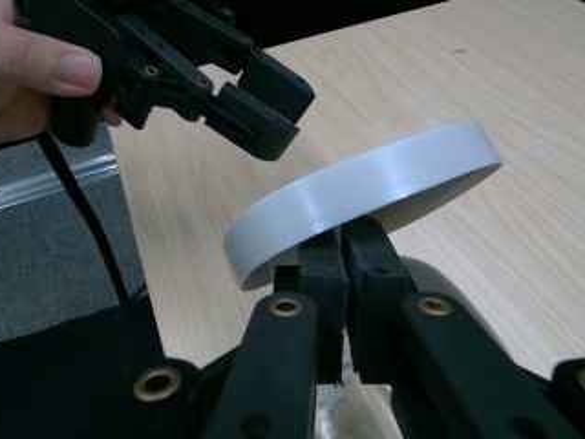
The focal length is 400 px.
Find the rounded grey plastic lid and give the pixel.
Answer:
(362, 194)

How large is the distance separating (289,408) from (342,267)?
0.119 ft

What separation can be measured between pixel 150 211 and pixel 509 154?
29.8 centimetres

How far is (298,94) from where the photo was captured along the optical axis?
8.28 inches

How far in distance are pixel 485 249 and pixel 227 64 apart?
0.21 metres

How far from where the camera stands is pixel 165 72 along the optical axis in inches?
6.55

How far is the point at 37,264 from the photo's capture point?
103.5cm

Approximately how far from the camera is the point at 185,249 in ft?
0.95

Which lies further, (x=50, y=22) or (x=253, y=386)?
(x=50, y=22)

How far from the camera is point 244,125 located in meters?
0.18

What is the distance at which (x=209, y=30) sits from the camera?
0.20 meters

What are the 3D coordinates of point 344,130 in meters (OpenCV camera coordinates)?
(0.047, -0.080, 0.359)

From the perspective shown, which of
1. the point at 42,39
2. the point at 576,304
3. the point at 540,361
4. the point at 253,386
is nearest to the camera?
the point at 253,386

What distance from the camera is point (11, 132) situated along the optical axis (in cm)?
20.9

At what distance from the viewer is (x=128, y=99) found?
166 millimetres

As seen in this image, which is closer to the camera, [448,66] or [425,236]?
[425,236]

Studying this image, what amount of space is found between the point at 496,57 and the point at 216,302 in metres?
0.39

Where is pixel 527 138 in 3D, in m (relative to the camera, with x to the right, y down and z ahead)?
(0.206, -0.071, 0.342)
